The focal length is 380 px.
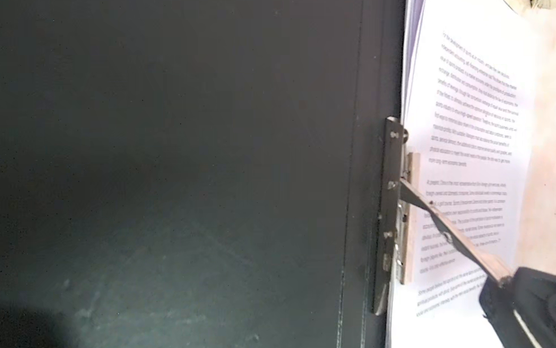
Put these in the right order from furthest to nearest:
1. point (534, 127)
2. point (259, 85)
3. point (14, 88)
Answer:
1. point (534, 127)
2. point (259, 85)
3. point (14, 88)

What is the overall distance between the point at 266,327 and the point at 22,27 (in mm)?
120

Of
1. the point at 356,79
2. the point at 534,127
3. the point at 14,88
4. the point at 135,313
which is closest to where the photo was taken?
the point at 14,88

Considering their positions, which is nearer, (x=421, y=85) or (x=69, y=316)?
(x=69, y=316)

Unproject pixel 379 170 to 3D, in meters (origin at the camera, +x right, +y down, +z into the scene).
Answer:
(0.053, -0.001, 0.194)

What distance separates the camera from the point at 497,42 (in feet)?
0.971

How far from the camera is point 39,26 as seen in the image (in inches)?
3.67

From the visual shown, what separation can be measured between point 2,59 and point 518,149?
39.6 cm

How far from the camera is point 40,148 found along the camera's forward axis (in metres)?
0.095

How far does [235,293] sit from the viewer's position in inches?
5.44

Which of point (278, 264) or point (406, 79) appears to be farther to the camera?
point (406, 79)

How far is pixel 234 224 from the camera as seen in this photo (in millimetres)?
136

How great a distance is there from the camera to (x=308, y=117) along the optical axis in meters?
0.156

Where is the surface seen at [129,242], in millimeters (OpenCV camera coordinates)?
(-43, 19, 112)

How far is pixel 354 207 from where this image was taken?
0.599ft

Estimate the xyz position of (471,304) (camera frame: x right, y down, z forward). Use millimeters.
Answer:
(160, 101, 305)

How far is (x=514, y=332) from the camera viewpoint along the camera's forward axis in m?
0.149

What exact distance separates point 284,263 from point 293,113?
56 mm

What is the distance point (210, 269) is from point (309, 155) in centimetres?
5.9

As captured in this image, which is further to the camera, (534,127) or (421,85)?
(534,127)

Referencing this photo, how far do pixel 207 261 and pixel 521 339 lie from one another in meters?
0.128

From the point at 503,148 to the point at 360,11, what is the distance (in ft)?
0.744

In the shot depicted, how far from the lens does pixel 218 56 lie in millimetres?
126
